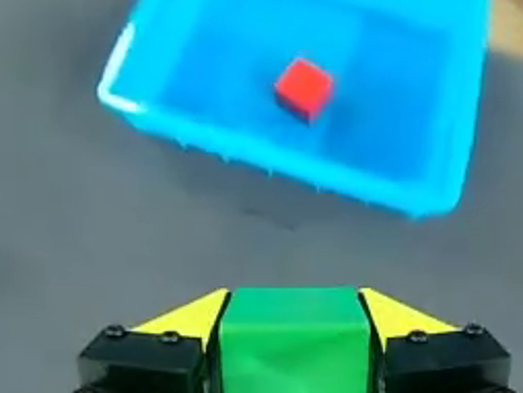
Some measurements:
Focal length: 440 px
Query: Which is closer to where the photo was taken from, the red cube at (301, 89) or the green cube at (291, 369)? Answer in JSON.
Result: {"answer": "green cube"}
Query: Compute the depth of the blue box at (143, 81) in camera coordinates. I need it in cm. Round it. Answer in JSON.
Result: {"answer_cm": 29}
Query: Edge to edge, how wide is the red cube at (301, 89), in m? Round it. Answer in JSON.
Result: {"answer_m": 0.03}
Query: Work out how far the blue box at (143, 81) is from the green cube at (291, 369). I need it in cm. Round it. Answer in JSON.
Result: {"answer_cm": 25}
